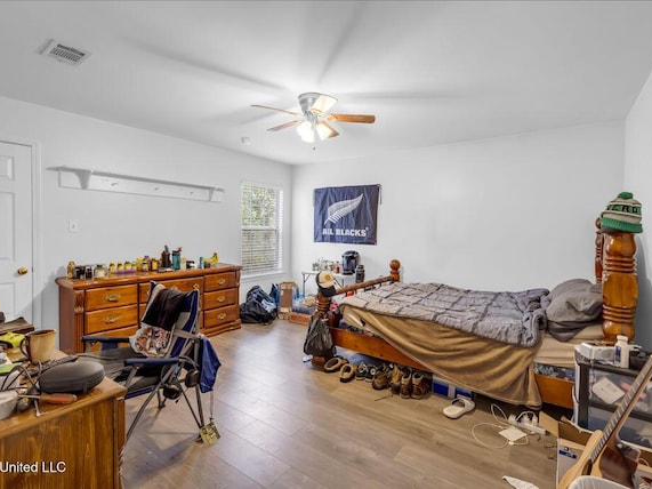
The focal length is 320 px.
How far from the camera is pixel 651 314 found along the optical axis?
2.05 m

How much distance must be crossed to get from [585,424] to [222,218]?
14.6ft

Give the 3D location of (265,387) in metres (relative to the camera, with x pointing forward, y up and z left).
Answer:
(2.80, -1.24, 0.52)

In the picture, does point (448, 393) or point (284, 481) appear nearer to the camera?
point (284, 481)

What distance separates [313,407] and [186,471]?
969mm

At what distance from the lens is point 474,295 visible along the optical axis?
3559mm

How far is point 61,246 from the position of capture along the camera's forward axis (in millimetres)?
3305

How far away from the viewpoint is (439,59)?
6.96 ft

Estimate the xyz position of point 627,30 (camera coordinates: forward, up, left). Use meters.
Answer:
(1.79, 1.20, -1.69)

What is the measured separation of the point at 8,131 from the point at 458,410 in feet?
14.8

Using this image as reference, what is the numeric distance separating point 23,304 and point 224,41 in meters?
3.08

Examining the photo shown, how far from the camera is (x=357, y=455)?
1978 millimetres

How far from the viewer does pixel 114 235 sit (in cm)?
371

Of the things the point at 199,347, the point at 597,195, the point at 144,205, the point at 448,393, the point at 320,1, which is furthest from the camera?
the point at 144,205

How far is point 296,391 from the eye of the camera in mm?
2748

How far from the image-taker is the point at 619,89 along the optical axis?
8.22ft

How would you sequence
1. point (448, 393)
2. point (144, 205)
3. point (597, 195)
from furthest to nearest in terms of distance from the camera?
point (144, 205) > point (597, 195) > point (448, 393)

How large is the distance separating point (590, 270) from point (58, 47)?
488 cm

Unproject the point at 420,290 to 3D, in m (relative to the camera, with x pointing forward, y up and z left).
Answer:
(3.76, -0.54, -1.11)

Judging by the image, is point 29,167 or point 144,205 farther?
point 144,205

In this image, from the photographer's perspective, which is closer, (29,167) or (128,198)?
(29,167)

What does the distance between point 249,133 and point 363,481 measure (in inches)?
140

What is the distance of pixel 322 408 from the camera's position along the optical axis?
2.49 meters
